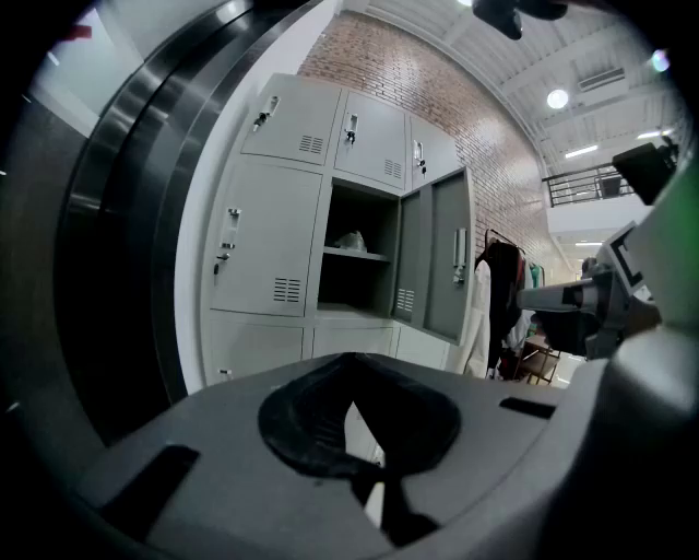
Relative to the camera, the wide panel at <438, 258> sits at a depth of 40.1 cm.
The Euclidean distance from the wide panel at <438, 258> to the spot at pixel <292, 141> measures 55.0 cm.
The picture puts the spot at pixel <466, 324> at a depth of 31.8 cm.
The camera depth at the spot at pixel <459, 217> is 34.4 cm.
